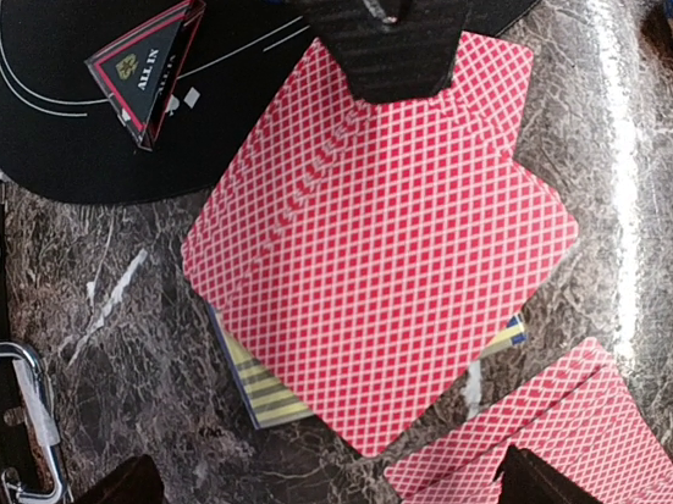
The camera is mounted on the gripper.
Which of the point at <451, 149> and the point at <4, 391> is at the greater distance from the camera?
point at <4, 391>

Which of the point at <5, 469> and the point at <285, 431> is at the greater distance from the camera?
point at <5, 469>

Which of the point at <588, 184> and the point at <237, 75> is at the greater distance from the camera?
point at <237, 75>

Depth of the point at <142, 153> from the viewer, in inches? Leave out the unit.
6.4

